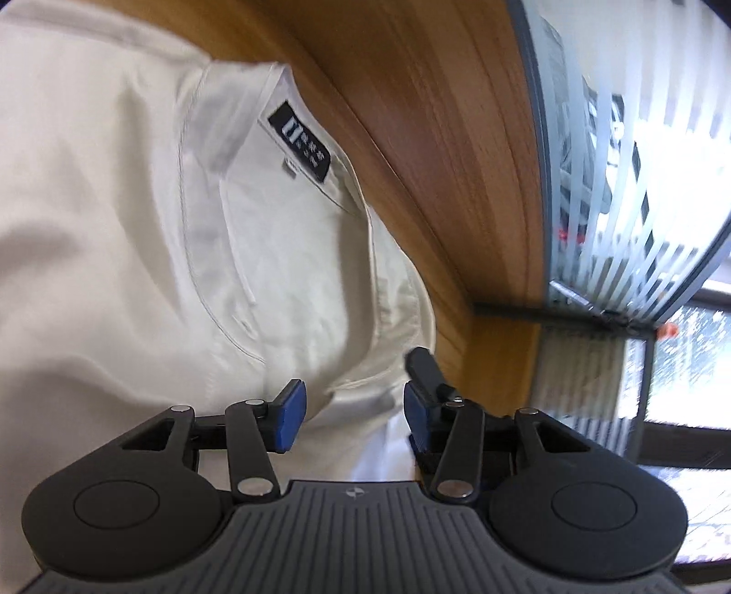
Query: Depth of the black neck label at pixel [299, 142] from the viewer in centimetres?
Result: 15.5
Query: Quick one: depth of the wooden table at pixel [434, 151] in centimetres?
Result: 23.1
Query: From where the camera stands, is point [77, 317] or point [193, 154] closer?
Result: point [77, 317]
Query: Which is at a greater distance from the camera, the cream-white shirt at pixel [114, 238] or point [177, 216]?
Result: point [177, 216]
